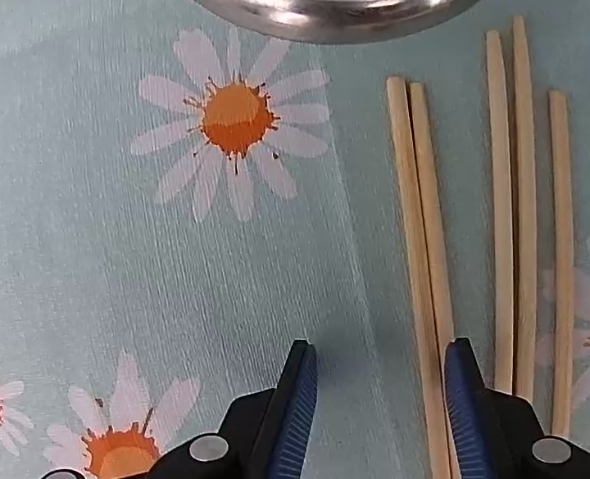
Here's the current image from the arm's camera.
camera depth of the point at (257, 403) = 3.9 inches
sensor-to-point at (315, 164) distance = 5.2 inches
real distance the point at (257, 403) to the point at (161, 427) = 1.9 inches
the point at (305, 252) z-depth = 5.2 inches
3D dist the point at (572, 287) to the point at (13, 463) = 7.0 inches
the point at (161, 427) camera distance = 5.1 inches
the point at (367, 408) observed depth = 5.1 inches
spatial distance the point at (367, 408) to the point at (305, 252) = 1.8 inches
